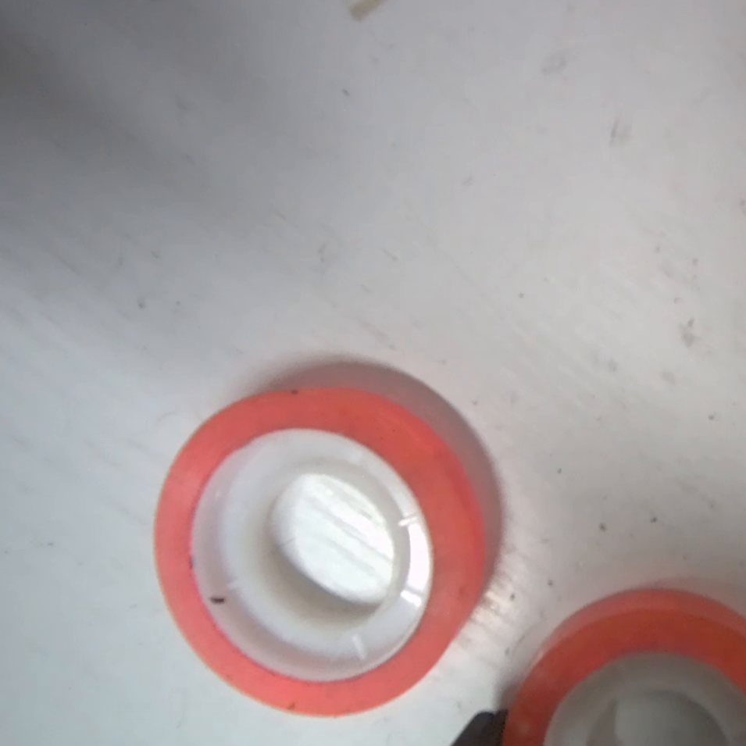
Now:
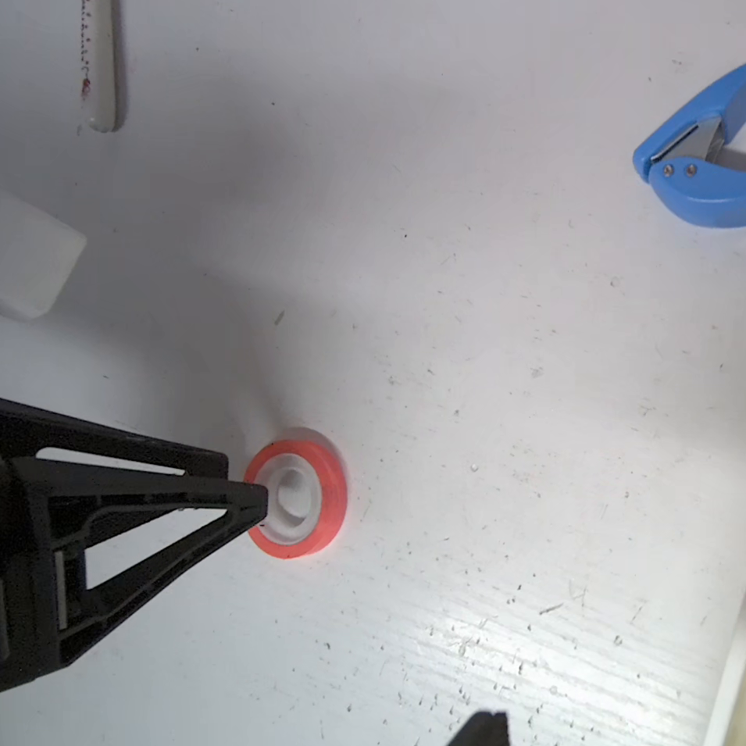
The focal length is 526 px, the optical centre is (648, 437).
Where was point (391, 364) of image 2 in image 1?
[719, 296]
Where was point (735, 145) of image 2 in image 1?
out of view
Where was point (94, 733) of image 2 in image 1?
out of view
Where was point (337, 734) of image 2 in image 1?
out of view
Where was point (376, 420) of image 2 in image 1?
[630, 432]
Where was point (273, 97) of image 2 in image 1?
out of view
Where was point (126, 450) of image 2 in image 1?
moved
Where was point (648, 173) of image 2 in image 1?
out of view
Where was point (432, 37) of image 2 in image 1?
out of view
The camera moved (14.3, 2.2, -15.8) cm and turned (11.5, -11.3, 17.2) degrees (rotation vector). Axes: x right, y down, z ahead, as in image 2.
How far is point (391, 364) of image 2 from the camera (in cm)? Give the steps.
In image 1: (719, 296)
Lens distortion: small, but non-square pixels can throw off triangulation
Depth by eye ≈ 24.3 cm
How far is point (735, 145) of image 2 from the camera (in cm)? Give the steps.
In image 1: out of view, so can't triangulate
Depth by eye ≈ 21.7 cm
